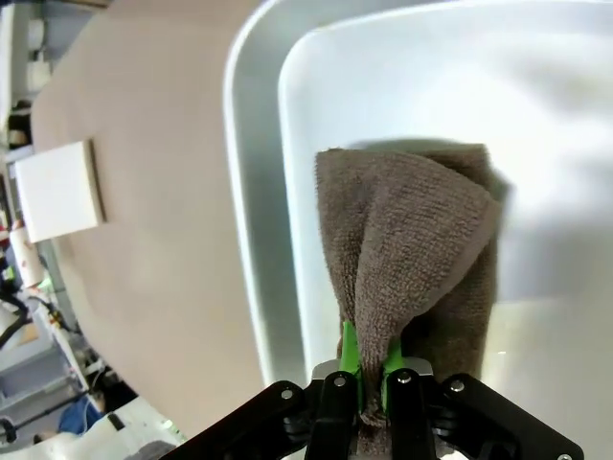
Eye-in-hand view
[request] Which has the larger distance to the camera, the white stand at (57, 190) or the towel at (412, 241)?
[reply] white stand
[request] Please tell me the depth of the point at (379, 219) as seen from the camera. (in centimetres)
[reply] 12
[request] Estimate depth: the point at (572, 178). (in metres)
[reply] 0.10
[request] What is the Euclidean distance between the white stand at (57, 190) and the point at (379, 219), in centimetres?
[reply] 39
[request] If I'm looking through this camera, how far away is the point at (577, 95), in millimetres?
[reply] 89
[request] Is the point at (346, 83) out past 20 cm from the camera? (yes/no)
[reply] no
